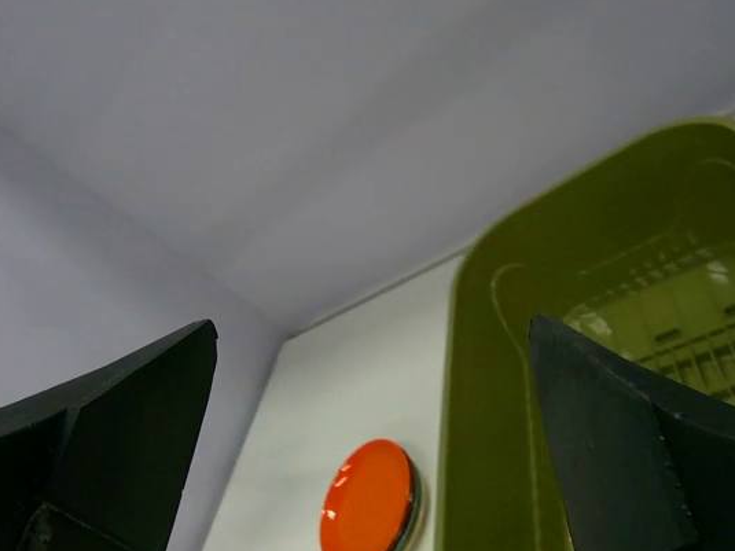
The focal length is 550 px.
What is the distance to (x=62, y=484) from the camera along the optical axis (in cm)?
8.4

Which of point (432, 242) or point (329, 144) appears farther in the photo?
point (432, 242)

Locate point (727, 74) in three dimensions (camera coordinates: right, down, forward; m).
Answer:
(0.432, -0.241, 0.622)

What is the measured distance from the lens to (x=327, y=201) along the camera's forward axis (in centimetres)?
90.2

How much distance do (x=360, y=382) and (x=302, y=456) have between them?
14.1cm

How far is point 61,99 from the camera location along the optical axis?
866 millimetres

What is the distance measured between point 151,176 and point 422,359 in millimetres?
562

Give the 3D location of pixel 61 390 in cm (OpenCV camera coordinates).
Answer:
(-5.5, 2.1, 9.9)

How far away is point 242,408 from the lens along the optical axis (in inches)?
41.33

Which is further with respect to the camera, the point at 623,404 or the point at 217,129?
the point at 217,129

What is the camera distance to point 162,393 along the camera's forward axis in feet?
0.39

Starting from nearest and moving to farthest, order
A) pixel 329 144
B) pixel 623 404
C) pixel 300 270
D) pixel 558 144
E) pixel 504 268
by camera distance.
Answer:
pixel 623 404, pixel 504 268, pixel 558 144, pixel 329 144, pixel 300 270

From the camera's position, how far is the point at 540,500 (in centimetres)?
40.5

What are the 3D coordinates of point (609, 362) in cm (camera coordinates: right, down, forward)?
(4.8, 1.7, 10.6)

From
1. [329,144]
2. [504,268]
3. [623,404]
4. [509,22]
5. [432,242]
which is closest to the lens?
[623,404]

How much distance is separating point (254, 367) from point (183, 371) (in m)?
1.00

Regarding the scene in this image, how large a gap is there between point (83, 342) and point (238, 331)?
0.29 meters

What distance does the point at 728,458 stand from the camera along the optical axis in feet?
0.20

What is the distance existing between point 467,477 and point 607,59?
532 millimetres

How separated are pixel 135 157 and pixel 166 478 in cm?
90.4

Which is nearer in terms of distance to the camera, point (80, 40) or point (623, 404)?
point (623, 404)

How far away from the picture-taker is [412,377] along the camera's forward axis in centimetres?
76.6

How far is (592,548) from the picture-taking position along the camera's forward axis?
104mm
